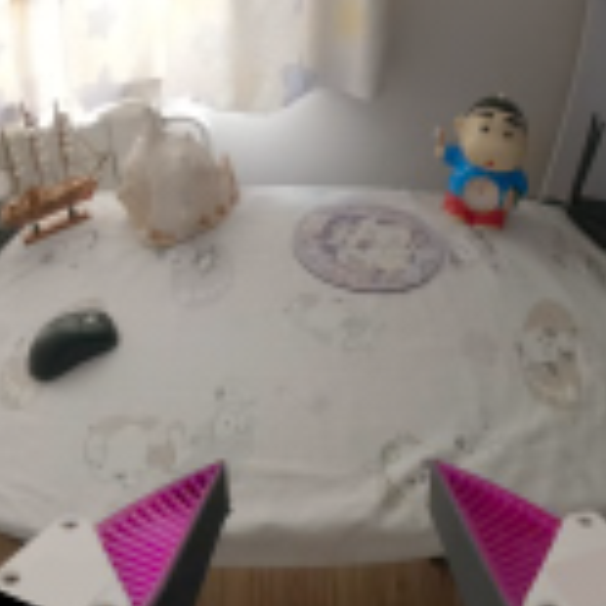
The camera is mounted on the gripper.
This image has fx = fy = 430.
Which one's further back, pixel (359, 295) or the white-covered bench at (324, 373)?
Pixel (359, 295).
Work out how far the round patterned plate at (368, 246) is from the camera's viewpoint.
24.6 inches.
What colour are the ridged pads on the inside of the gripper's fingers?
Bright pink or magenta
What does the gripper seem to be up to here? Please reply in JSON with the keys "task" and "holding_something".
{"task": "open gripper facing a table of objects, perhaps about to pick something up or move it", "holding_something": false}
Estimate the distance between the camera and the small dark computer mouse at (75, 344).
17.5 inches.
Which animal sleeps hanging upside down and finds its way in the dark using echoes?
A bat
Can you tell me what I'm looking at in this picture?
An open two-fingered gripper faces a cloth-covered table holding a model sailing ship, a pale shell-like ornament, a cartoon boy figure, a round patterned plate or mat and a dark computer mouse, with a curtained window behind.
